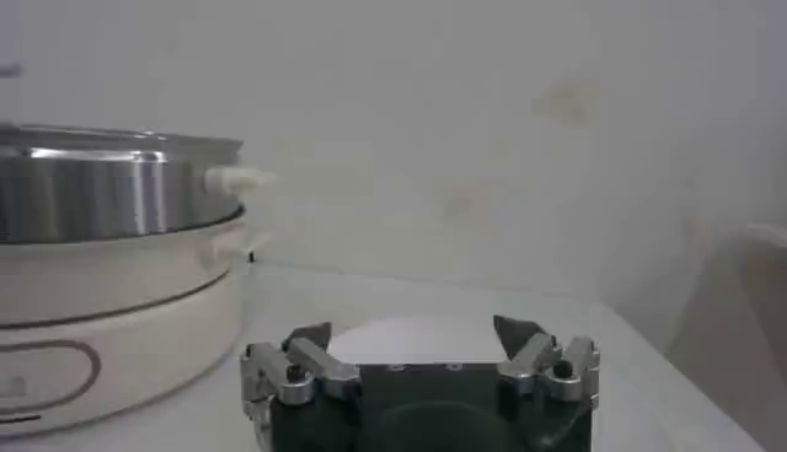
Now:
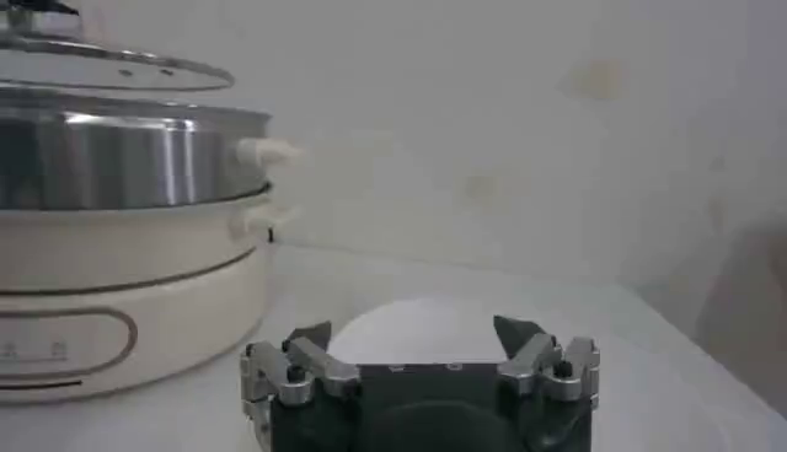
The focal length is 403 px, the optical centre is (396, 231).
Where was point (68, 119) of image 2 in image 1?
[31, 155]
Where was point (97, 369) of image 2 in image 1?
[58, 402]
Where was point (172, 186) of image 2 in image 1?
[142, 216]
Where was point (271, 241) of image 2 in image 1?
[251, 261]
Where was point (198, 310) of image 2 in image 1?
[167, 338]
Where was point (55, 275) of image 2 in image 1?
[17, 308]
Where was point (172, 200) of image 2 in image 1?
[142, 230]
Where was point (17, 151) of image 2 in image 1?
out of view
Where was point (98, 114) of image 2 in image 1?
[65, 149]
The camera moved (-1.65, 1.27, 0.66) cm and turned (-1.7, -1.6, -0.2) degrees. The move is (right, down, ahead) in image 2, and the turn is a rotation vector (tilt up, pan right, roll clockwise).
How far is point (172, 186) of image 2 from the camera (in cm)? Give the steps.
Same point in image 1: (142, 216)
Lens distortion: small
Corrected for the turn = (142, 216) rotated by (1.7, 1.6, 0.2) degrees = (157, 204)
Disparity in y = 204 - 186 = 18 px
Pixels from centre = 204 - 231 = -27 px
Depth = (focal length * move down - pixels from centre * move ahead) / disparity = (403 * 1.27 - (-27) * 0.66) / 18 = (511.81 - (-17.82)) / 18 = 529.63 / 18 = 29.4 cm
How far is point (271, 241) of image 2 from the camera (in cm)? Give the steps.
Same point in image 1: (251, 261)
Lens distortion: small
Corrected for the turn = (251, 261) rotated by (1.7, 1.6, 0.2) degrees = (264, 248)
Disparity in x = 264 - 271 = -7 px, too small to triangulate
Depth by eye ≈ 72.4 cm
